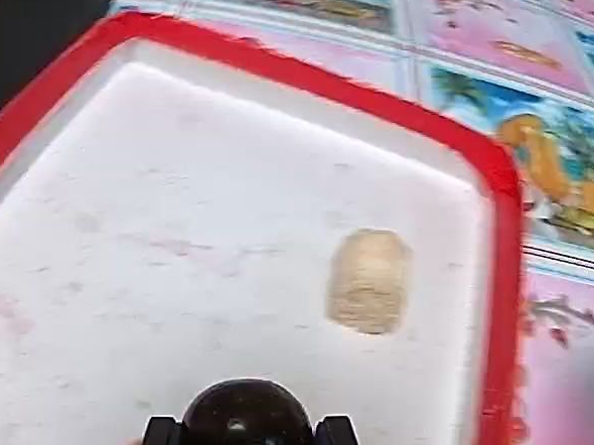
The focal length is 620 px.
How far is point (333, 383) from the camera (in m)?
0.210
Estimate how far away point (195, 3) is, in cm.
36.3
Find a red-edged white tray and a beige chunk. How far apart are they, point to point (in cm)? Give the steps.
Red-edged white tray: at (129, 245), depth ≈ 23.1 cm
Beige chunk: at (369, 263), depth ≈ 21.3 cm
Gap across the image ≈ 8.7 cm
Depth gap = 23.1 − 21.3 = 1.8 cm
Distance = √(gap across the image² + depth gap²) = √(8.7² + 1.8²) = 8.9 cm
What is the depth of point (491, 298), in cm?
23.3
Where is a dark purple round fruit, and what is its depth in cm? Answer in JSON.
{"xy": [247, 431], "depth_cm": 10.9}
